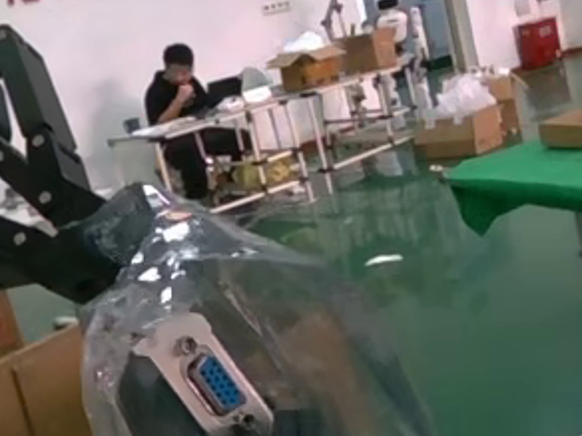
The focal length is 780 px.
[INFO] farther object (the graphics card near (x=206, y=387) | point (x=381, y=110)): point (x=381, y=110)
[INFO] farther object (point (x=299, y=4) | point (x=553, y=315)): point (x=299, y=4)
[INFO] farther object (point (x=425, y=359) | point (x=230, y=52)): point (x=230, y=52)
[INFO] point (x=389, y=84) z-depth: 5.7 metres
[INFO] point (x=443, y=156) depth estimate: 5.0 metres
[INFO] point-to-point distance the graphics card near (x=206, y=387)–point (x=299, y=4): 6.1 metres
